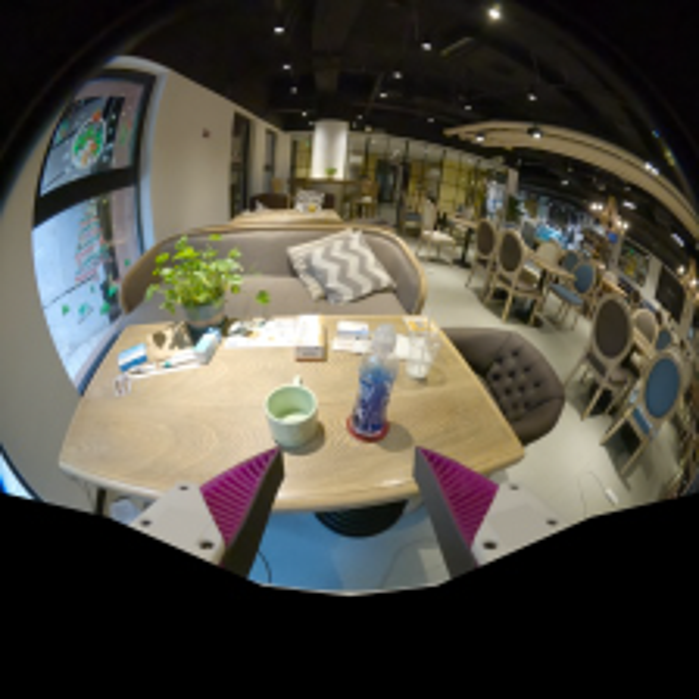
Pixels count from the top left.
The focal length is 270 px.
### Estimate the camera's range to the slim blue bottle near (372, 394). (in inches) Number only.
18

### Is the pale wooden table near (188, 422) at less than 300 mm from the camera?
No

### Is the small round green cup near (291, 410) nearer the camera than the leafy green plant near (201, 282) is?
Yes

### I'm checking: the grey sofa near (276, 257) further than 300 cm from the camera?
No

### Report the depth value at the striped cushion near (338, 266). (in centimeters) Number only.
150

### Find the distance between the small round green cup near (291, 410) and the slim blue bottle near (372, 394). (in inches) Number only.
8

